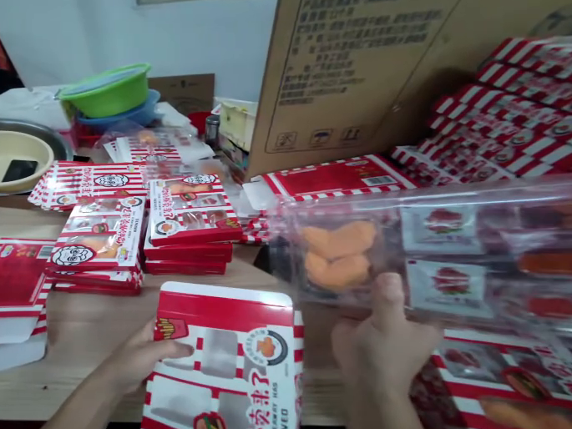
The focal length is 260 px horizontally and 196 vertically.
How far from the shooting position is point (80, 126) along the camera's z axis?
73.8cm

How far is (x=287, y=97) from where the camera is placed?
0.451 meters

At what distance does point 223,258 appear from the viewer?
1.296 ft

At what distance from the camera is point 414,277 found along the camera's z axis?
0.265 metres

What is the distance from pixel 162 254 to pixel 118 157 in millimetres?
487

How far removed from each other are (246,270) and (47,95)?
99.7 centimetres

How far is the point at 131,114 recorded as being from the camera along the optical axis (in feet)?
2.369

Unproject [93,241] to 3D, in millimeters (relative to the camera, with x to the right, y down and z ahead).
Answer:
(-265, 52, 315)

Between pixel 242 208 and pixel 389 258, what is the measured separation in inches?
10.52

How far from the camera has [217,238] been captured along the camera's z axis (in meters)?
0.364

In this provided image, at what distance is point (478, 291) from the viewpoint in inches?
10.02

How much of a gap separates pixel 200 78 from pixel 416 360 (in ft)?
6.733

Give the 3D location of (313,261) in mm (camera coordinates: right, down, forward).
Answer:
(23, 60, 286)

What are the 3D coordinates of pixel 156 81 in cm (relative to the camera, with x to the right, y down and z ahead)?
(-80.0, -118.3, 163.3)

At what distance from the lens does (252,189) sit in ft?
1.748

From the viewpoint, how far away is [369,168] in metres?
0.558

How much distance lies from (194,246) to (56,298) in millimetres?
283

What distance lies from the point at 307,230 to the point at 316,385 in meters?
0.253
